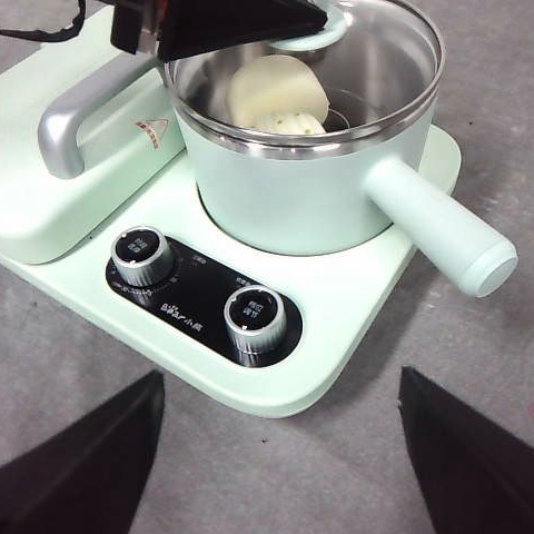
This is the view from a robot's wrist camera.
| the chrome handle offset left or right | 0.132 m to the left |
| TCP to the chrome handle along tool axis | 0.209 m |
